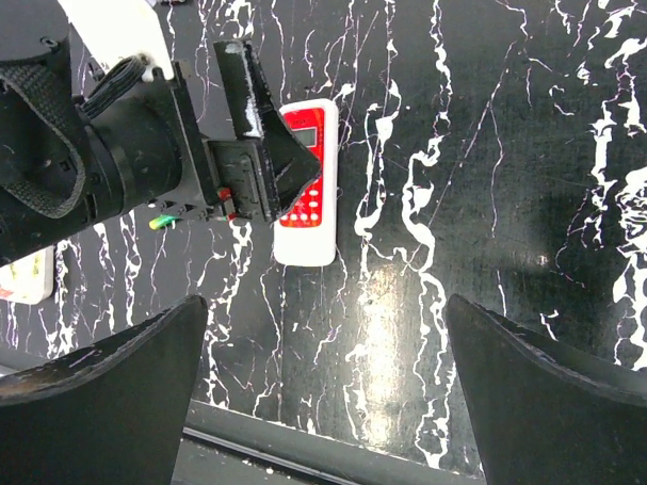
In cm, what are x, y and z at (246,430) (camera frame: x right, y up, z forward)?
(-7.3, -17.9, 39.4)

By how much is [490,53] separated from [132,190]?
0.811 ft

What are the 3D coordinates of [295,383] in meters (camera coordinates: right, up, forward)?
(-0.024, -0.123, 0.362)

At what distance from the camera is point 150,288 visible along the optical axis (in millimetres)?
455

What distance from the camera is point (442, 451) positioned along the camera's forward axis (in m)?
0.299

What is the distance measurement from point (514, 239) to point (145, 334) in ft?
0.806

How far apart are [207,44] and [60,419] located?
0.421 m

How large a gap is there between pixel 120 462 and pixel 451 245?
0.831 ft

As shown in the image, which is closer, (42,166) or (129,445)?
(129,445)

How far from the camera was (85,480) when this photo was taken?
0.250 feet

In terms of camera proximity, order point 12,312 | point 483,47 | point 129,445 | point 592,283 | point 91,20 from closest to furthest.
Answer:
point 129,445 < point 91,20 < point 592,283 < point 483,47 < point 12,312

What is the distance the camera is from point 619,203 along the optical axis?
248 mm

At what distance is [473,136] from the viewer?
11.46 inches

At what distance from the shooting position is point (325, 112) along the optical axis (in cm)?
33.3

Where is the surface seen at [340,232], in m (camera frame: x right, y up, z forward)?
(0.014, 0.008, 0.342)

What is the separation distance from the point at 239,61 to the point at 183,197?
86mm

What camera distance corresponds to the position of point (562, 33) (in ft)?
0.869

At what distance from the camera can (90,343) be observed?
0.510 metres

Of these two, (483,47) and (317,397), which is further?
(317,397)

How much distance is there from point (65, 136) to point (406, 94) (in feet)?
0.773

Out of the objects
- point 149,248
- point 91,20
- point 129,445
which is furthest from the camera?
point 149,248

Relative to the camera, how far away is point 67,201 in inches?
7.18

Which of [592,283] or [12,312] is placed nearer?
[592,283]
